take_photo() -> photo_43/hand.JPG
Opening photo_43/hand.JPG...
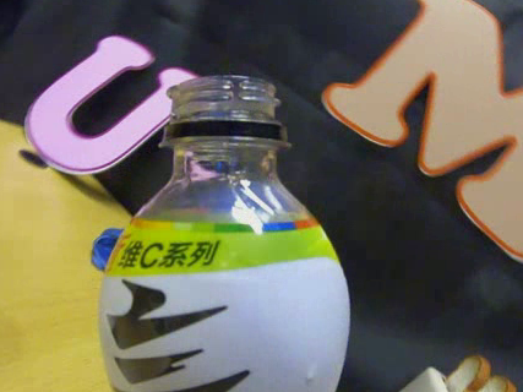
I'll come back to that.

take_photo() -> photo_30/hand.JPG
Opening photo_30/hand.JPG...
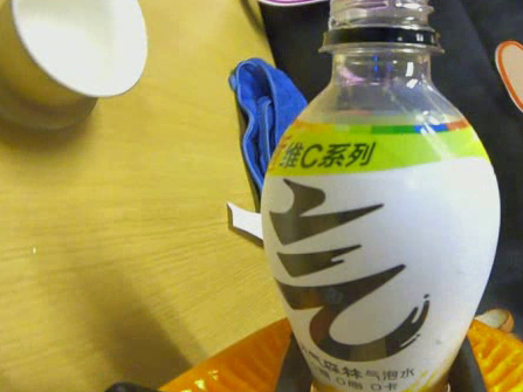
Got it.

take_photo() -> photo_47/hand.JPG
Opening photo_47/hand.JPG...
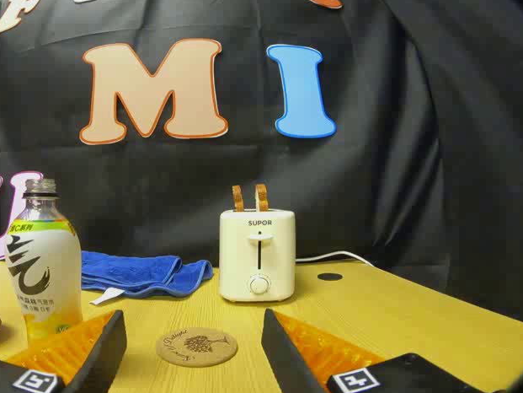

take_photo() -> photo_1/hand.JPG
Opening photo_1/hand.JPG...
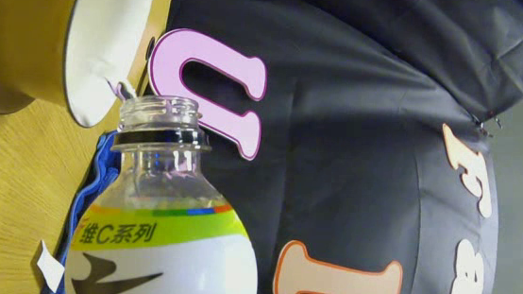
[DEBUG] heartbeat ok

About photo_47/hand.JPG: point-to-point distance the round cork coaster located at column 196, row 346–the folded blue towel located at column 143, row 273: 30 centimetres
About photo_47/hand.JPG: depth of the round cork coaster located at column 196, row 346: 26 centimetres
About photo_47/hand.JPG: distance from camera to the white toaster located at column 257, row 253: 41 centimetres
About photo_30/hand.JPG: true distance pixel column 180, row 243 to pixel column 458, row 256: 27 centimetres
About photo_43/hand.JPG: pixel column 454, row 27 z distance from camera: 48 centimetres
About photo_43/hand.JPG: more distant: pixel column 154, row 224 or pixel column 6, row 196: pixel column 6, row 196
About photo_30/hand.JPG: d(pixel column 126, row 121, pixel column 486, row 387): 30 centimetres
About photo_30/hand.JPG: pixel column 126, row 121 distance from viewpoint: 29 centimetres
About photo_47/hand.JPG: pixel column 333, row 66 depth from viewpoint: 71 centimetres
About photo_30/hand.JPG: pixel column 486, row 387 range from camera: 7 centimetres
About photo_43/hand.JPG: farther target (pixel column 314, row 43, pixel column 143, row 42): pixel column 143, row 42
